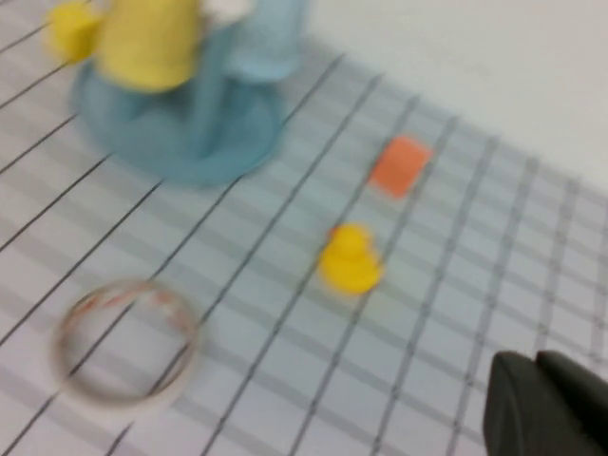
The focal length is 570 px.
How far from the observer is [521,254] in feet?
1.648

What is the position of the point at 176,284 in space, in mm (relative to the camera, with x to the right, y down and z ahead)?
(-83, 34, 394)

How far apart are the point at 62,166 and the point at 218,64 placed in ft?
0.458

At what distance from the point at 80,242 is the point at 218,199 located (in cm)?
10.8

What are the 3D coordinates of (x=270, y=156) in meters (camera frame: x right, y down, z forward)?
(-0.023, -0.067, 0.491)

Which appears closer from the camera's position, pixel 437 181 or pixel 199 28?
pixel 199 28

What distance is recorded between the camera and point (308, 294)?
1.374 ft

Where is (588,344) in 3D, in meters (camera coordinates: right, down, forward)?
(0.232, 0.088, 0.461)

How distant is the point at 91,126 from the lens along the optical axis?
45.9 cm

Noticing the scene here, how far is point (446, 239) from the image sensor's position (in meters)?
0.489

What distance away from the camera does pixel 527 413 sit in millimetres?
88

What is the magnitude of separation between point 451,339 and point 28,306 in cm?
29.2

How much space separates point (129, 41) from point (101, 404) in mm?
235

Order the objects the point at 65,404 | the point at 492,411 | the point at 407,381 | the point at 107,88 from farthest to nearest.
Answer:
the point at 107,88, the point at 407,381, the point at 65,404, the point at 492,411

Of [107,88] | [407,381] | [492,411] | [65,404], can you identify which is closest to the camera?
[492,411]

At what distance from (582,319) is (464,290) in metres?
0.105

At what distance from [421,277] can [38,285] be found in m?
0.278

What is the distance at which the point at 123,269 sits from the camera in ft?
1.282

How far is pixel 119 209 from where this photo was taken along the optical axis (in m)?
0.419

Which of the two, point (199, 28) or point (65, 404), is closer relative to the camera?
point (65, 404)

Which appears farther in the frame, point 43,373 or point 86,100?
point 86,100

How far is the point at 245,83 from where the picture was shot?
48.9cm

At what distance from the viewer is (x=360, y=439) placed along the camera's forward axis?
363 millimetres
